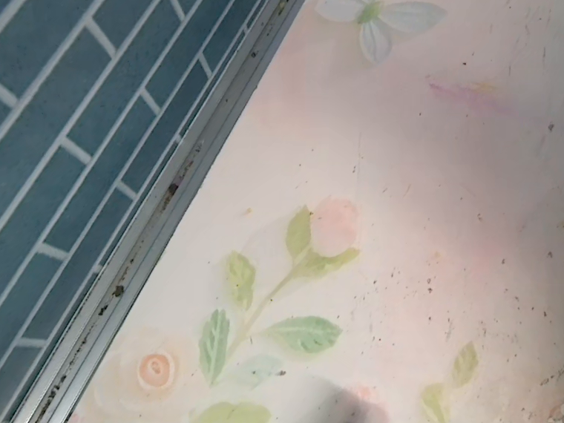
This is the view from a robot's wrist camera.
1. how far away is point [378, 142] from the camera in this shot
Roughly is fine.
42 centimeters
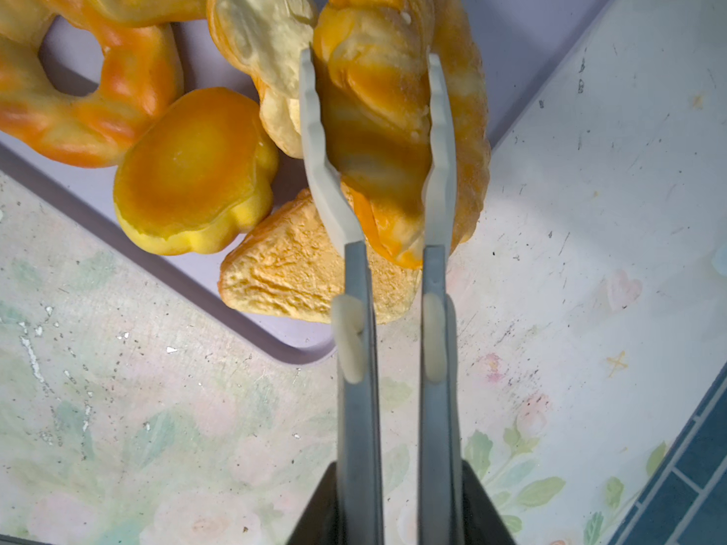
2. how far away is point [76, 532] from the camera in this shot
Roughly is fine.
28 centimeters
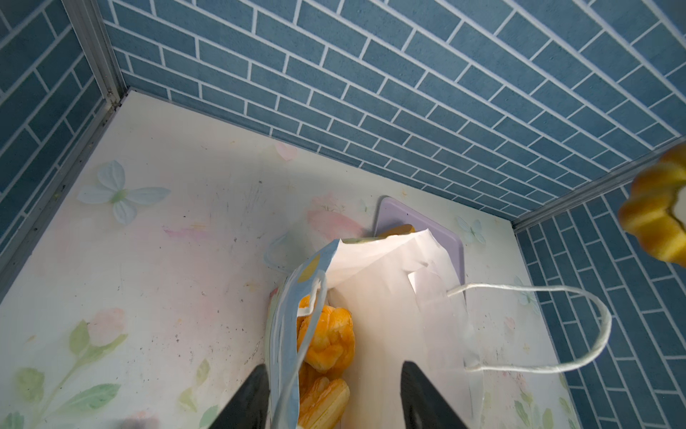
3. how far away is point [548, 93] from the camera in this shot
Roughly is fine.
48 centimeters
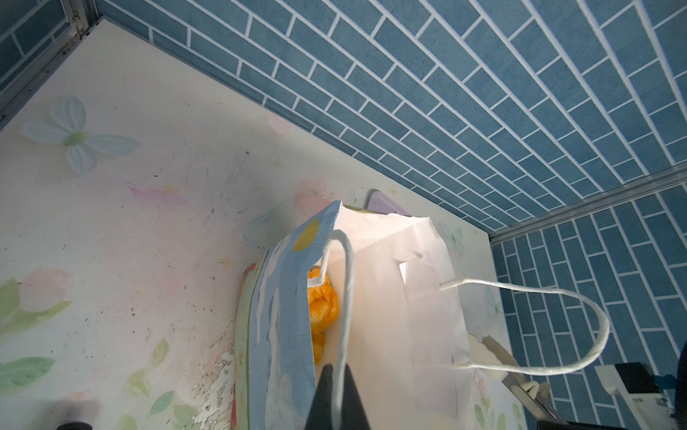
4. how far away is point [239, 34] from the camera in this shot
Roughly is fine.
42 centimeters
